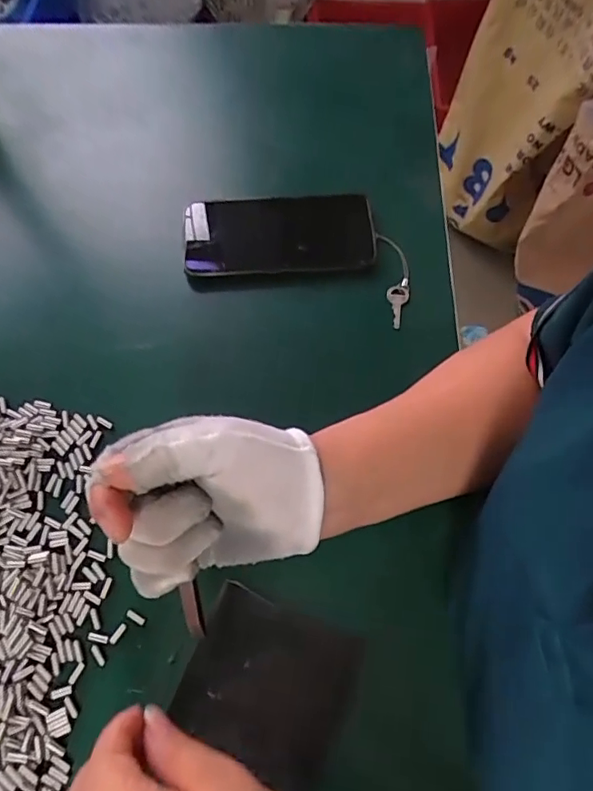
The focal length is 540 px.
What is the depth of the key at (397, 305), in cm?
44.2
